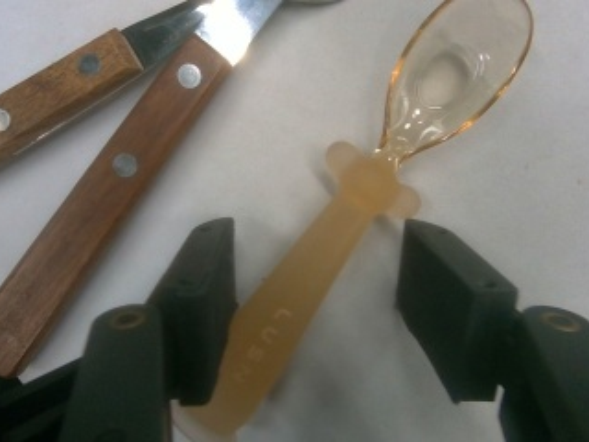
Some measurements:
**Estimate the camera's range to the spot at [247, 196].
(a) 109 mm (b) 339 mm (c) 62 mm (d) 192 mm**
(a) 109 mm

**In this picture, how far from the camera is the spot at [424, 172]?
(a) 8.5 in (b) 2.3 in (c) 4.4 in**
(c) 4.4 in

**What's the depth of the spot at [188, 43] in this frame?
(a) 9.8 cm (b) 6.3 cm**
(a) 9.8 cm

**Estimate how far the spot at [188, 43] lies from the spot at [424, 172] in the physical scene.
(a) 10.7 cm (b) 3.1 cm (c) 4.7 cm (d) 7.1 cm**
(d) 7.1 cm

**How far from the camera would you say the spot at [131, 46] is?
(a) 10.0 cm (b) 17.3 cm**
(a) 10.0 cm

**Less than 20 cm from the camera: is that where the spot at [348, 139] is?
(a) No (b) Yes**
(b) Yes

